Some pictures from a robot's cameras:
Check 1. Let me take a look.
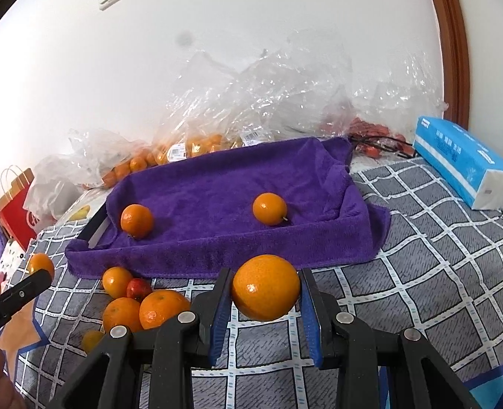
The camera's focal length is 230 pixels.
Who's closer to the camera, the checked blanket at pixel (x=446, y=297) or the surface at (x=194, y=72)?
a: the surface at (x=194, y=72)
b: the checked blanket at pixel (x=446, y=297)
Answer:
b: the checked blanket at pixel (x=446, y=297)
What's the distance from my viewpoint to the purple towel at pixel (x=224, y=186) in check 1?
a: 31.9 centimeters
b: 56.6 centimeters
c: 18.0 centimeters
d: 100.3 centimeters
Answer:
a: 31.9 centimeters
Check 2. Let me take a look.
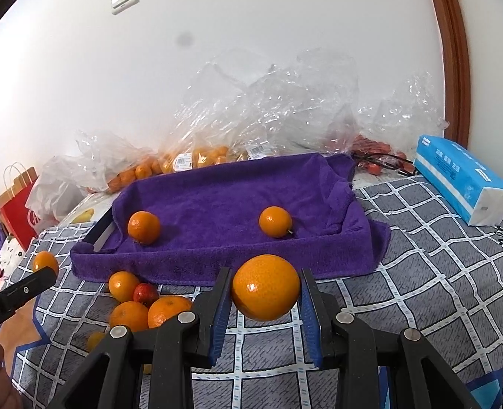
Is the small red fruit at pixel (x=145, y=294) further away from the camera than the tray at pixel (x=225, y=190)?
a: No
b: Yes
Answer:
a: No
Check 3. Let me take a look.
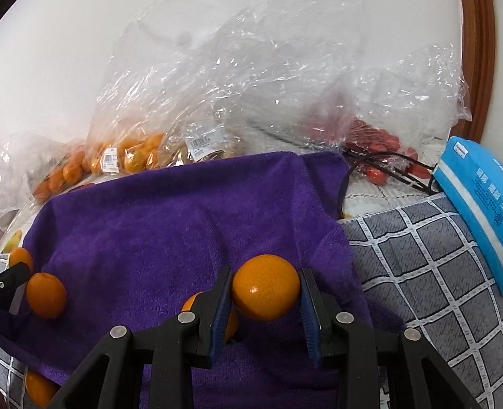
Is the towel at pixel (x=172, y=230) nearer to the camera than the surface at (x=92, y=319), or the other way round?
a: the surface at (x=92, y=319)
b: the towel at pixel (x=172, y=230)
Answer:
a: the surface at (x=92, y=319)
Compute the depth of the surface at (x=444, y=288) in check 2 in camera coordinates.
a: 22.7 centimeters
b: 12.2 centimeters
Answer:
b: 12.2 centimeters
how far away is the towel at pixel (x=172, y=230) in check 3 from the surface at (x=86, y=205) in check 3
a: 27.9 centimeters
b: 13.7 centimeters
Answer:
b: 13.7 centimeters
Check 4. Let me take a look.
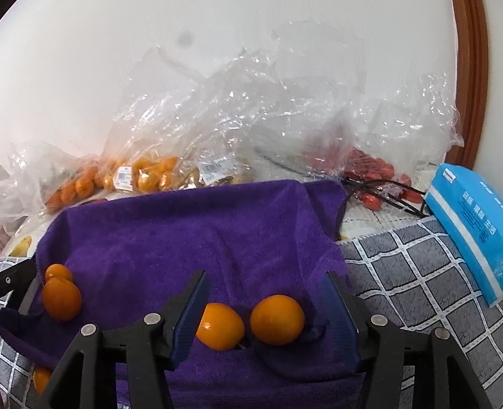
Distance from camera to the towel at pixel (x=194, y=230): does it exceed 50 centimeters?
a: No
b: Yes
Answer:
a: No
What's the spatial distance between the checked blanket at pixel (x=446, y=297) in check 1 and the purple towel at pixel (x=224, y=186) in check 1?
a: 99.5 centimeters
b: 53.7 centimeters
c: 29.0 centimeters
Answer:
c: 29.0 centimeters
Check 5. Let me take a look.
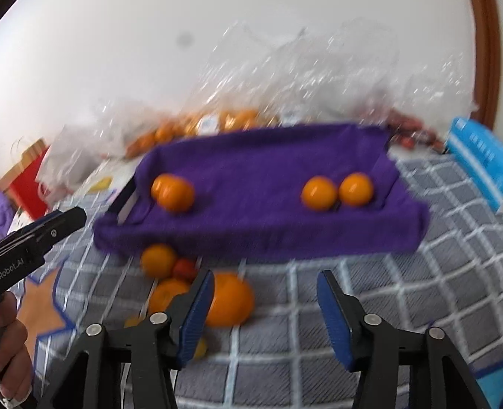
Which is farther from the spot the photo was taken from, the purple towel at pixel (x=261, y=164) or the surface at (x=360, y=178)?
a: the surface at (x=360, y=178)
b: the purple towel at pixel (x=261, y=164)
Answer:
b: the purple towel at pixel (x=261, y=164)
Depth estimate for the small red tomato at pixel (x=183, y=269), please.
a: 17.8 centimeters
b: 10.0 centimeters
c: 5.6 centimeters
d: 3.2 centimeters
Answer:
a: 17.8 centimeters
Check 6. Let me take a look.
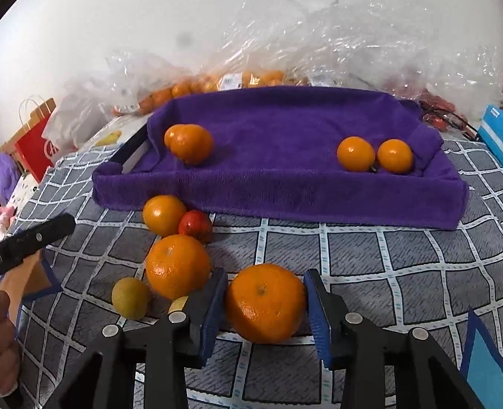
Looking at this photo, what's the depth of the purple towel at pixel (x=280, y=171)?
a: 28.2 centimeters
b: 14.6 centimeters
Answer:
b: 14.6 centimeters
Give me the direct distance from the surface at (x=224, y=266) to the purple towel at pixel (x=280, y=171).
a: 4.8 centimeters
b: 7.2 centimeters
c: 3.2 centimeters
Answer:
b: 7.2 centimeters
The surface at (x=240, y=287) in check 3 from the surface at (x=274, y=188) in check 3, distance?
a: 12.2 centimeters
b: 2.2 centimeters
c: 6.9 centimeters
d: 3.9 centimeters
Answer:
a: 12.2 centimeters
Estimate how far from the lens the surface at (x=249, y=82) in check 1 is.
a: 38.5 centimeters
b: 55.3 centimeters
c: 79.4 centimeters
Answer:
a: 38.5 centimeters
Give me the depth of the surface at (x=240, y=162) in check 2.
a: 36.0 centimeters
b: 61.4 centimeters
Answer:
a: 36.0 centimeters
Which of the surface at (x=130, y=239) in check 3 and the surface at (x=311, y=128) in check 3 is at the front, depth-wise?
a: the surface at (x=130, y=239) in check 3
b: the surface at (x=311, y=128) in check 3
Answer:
a: the surface at (x=130, y=239) in check 3
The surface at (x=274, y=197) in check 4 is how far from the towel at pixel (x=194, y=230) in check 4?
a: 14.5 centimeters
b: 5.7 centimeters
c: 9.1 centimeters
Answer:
c: 9.1 centimeters
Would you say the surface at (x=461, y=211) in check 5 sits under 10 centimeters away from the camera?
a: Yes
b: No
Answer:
b: No
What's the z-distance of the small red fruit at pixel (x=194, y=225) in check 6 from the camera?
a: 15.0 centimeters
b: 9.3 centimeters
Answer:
a: 15.0 centimeters
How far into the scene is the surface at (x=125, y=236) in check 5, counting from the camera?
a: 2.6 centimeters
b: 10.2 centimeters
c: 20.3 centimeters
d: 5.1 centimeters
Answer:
c: 20.3 centimeters
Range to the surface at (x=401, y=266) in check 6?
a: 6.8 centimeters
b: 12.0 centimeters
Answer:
b: 12.0 centimeters
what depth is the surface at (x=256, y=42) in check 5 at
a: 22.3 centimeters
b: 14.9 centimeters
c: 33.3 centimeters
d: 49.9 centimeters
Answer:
c: 33.3 centimeters
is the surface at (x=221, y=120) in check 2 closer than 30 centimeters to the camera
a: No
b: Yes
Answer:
a: No
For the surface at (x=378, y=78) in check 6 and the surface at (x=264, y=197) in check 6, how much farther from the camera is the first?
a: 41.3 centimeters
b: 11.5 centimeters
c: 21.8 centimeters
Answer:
b: 11.5 centimeters
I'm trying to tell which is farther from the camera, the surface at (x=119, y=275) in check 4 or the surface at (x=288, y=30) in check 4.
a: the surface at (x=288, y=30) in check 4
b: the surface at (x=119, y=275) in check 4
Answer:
b: the surface at (x=119, y=275) in check 4
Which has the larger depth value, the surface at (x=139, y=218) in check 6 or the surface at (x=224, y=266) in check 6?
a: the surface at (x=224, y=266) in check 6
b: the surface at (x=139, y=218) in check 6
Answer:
b: the surface at (x=139, y=218) in check 6
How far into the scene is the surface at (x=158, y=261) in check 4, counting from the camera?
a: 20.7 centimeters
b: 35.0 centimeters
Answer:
a: 20.7 centimeters
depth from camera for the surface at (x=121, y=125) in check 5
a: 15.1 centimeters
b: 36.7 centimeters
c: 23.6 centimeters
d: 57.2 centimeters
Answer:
b: 36.7 centimeters
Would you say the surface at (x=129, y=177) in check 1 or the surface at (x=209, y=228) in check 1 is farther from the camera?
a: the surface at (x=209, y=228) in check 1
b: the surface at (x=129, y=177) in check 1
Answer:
b: the surface at (x=129, y=177) in check 1
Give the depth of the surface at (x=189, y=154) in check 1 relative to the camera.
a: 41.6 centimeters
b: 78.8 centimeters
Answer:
a: 41.6 centimeters
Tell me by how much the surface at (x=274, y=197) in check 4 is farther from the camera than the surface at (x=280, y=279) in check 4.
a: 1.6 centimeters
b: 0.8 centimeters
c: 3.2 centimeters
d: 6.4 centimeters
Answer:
d: 6.4 centimeters
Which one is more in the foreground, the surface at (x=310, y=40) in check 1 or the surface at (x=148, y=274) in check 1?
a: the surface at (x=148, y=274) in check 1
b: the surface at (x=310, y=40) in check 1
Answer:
a: the surface at (x=148, y=274) in check 1
